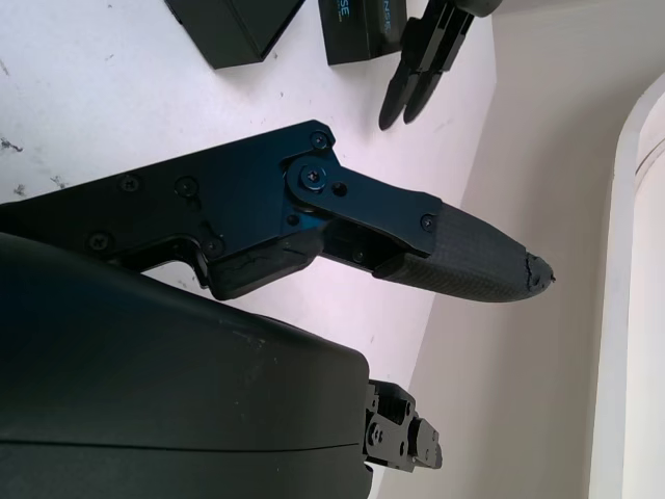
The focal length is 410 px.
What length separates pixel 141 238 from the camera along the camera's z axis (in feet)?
0.240

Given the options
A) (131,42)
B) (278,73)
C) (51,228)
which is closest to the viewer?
(51,228)

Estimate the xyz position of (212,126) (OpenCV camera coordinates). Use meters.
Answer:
(-0.074, -0.071, 0.233)

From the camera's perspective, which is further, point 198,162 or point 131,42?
point 131,42

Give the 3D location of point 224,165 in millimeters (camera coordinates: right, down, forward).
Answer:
(-23, -17, 82)

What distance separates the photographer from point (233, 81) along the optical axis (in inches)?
9.52

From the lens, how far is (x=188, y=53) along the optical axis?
217mm

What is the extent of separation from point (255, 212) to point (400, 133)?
37.8 cm

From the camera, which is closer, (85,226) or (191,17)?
(85,226)

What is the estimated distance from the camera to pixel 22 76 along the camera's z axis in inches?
6.37

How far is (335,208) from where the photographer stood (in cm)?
8.6

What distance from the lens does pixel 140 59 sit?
0.198m

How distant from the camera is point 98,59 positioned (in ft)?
0.600

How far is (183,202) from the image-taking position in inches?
3.03

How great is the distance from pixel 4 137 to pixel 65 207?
12.7cm

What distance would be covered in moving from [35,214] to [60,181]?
0.129 m

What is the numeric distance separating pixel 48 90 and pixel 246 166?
0.469 feet

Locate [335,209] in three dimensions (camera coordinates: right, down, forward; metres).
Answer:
(-0.001, -0.009, 0.086)

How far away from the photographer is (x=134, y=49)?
0.195 meters

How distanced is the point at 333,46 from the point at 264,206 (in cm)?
26.1

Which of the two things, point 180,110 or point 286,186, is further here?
point 180,110

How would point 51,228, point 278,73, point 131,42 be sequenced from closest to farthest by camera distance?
point 51,228
point 131,42
point 278,73
